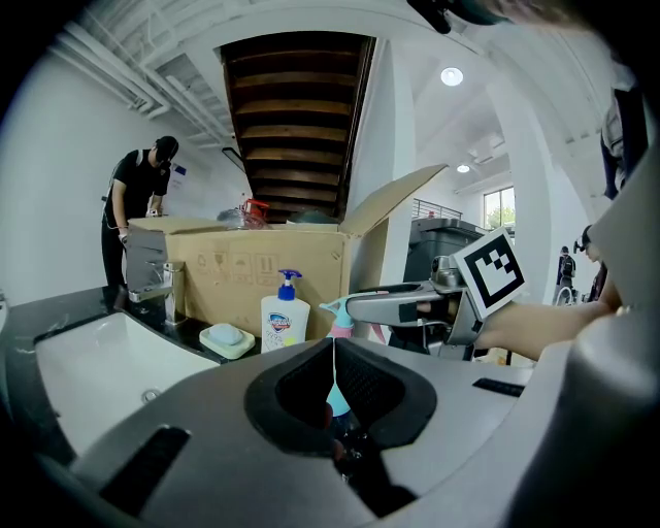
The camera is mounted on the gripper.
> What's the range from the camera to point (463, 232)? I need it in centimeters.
Approx. 60.2cm.
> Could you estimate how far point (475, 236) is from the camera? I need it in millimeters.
Approx. 601mm.
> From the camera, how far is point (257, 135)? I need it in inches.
Approx. 51.7in.
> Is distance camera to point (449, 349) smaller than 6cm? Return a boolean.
False
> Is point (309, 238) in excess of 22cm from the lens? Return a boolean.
True
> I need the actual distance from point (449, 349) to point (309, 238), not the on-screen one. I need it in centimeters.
Approx. 27.1cm.
